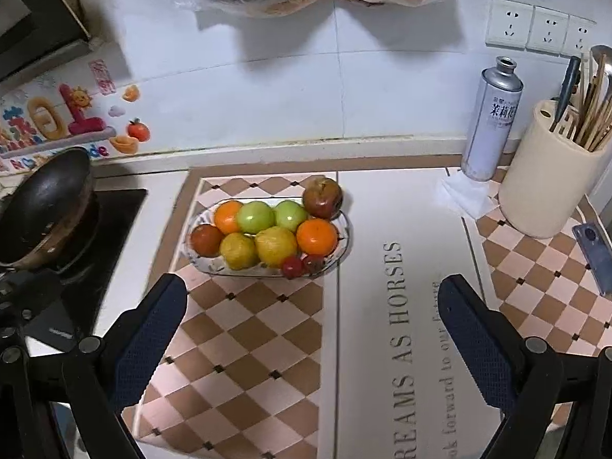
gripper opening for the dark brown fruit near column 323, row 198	6.0 cm
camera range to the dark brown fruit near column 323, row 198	47.7 cm
